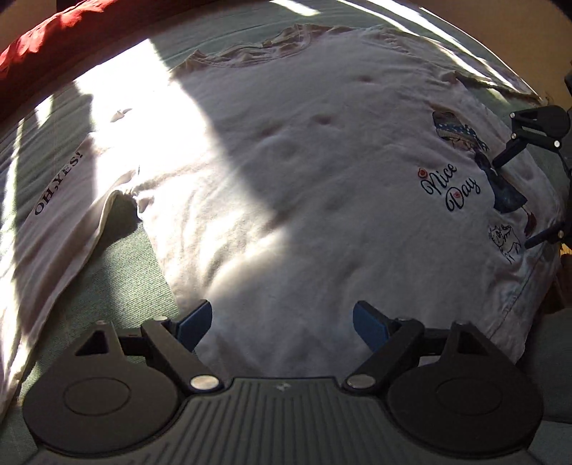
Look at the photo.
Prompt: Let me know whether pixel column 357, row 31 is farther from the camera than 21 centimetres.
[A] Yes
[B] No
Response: [A] Yes

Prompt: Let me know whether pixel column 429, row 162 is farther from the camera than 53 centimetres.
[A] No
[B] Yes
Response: [A] No

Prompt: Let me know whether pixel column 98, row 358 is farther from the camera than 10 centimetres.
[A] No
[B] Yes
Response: [A] No

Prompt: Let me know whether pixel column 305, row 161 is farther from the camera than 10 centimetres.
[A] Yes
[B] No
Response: [A] Yes

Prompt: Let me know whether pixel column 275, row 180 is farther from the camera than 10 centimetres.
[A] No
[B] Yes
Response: [B] Yes

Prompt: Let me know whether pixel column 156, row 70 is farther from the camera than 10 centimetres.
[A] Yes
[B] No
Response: [A] Yes

